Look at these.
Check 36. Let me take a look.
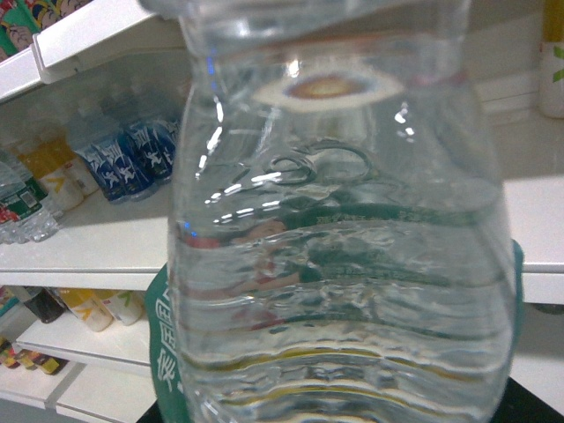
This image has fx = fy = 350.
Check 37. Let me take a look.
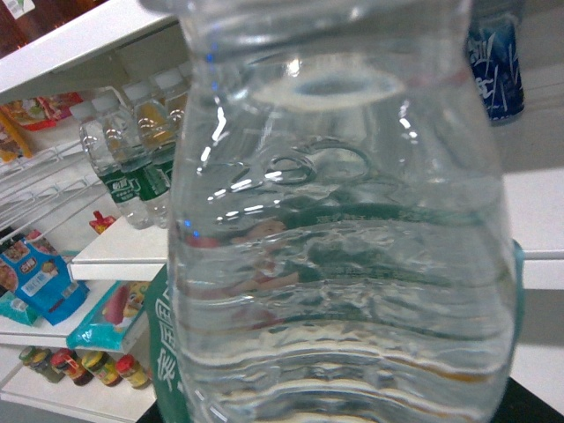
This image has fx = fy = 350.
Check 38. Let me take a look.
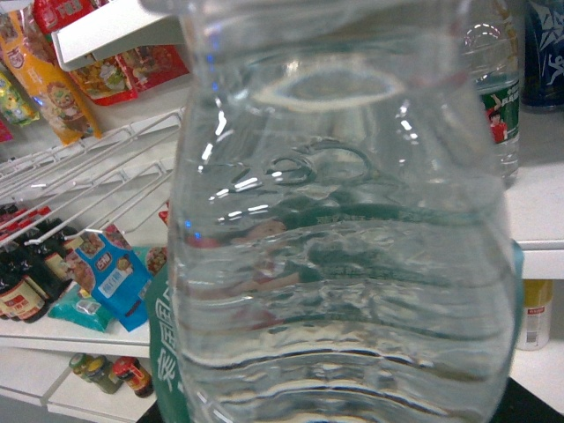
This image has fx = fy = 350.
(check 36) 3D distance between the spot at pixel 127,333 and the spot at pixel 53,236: 295 mm
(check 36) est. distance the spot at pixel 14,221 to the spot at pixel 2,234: 124 mm
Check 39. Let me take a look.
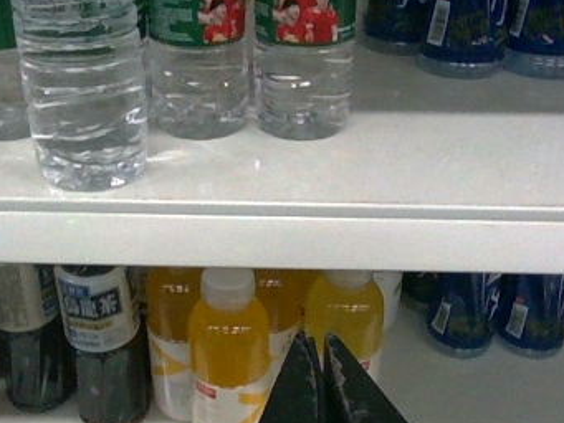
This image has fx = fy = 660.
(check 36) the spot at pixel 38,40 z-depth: 315 mm
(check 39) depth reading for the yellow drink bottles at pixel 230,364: 493 mm
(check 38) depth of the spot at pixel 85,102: 804 mm
